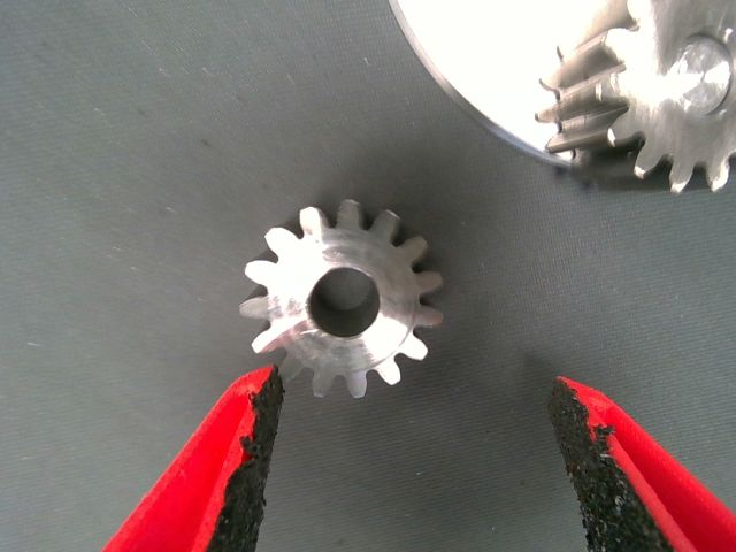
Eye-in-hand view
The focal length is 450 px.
Estimate the distance that separates the spot at pixel (420, 312) and the spot at pixel (198, 415). I need it in cm. Don't use digits.
Answer: Seven centimetres.
Quick check: how far is the spot at pixel (403, 308) from the spot at pixel (582, 500) in cm? Don't use digits.
Answer: Five centimetres.
For this image, determine the depth of the spot at pixel (420, 312). I need it in cm. Don't use digits.
Answer: Nine centimetres.
